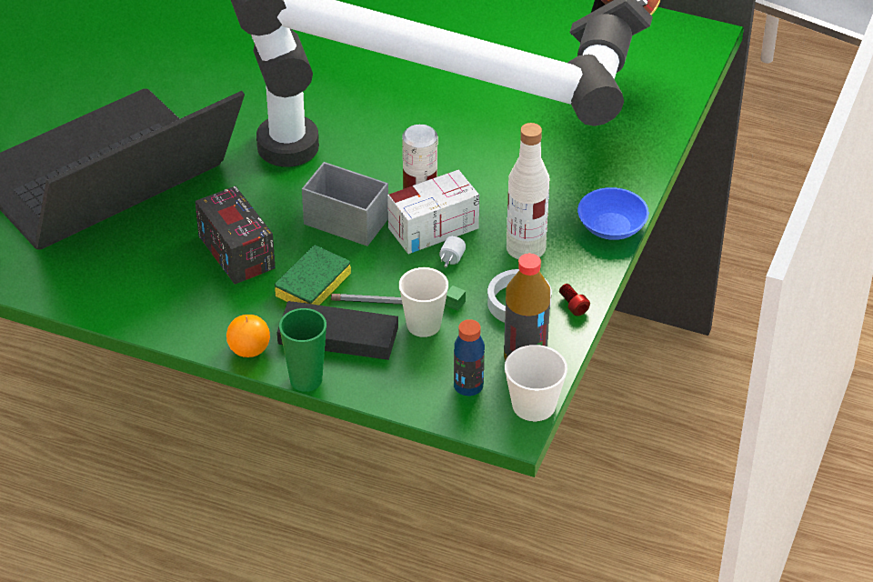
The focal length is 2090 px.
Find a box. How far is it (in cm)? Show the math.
Location: (433, 211)
Edge pixels: (388, 227), (478, 195)
Size in the image = √((478 - 388)² + (227 - 195)²) = 96 px
Actual size ≈ 14.6 cm
Distance = focal length × actual size / size in the image = 2090 × 14.6 / 96 = 317.9 cm
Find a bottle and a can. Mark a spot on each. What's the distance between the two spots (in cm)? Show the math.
Bottle: at (527, 197), depth ≈ 305.0 cm
Can: at (419, 155), depth ≈ 313.5 cm
Gap in the image plane ≈ 17.3 cm
Depth gap = 313.5 - 305.0 = 8.5 cm
Distance = √(gap in the image plane² + depth gap²) = √(17.3² + 8.5²) = 19.3 cm
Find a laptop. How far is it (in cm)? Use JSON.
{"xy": [113, 170], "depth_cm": 306.0}
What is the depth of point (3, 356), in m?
4.029
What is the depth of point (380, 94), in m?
3.420
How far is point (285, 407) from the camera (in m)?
3.934
